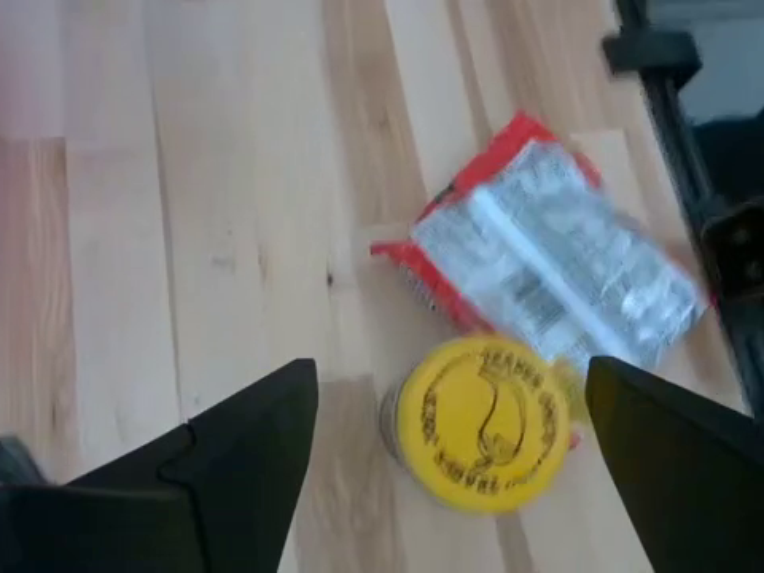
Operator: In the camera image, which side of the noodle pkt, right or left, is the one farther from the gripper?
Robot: right
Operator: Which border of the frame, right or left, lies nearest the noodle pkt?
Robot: right
